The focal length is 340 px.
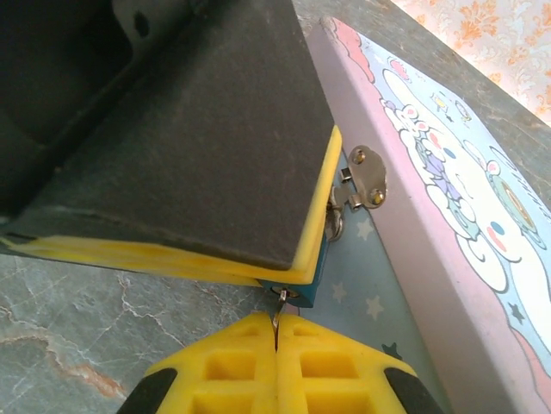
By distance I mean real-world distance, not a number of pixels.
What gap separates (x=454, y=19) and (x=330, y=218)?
50.7 cm

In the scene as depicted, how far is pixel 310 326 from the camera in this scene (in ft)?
0.269

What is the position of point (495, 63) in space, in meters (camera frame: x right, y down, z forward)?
(0.296, -0.192, 0.456)

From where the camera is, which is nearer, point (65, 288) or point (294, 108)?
point (294, 108)

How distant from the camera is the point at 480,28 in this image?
456mm

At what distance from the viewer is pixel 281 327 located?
8.1 cm

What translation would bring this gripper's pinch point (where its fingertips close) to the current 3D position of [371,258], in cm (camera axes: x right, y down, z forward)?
(2.8, -1.9, 0.9)

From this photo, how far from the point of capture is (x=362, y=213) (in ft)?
0.349

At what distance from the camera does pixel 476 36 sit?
1.517 feet

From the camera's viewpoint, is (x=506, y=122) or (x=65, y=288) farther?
(x=506, y=122)

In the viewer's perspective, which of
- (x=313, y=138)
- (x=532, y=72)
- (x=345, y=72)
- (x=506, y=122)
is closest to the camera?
(x=313, y=138)

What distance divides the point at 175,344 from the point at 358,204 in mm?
106

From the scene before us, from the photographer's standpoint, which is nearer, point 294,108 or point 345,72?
point 294,108

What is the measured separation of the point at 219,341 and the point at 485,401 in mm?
61

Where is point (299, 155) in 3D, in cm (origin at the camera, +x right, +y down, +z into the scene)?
(0.4, -0.9, 6.1)

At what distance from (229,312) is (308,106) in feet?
0.421

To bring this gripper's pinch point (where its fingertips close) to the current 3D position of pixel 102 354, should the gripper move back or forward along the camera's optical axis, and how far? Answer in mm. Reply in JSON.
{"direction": "forward", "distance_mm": 47}

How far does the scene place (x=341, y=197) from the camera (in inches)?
4.41

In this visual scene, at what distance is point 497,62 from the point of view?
45.4 centimetres

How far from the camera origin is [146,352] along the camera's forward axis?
0.478 feet

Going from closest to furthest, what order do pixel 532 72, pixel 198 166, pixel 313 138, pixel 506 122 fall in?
pixel 198 166 → pixel 313 138 → pixel 506 122 → pixel 532 72

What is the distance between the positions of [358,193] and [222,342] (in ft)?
0.201

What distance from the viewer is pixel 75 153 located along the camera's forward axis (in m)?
0.036

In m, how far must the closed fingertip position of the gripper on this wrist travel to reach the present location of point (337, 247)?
0.034

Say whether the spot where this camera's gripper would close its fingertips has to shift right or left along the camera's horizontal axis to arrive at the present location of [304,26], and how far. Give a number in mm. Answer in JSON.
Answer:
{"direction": "right", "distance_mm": 28}

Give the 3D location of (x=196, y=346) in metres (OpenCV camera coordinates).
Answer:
(-0.018, 0.031, 0.073)

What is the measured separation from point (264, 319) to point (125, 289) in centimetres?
10.0
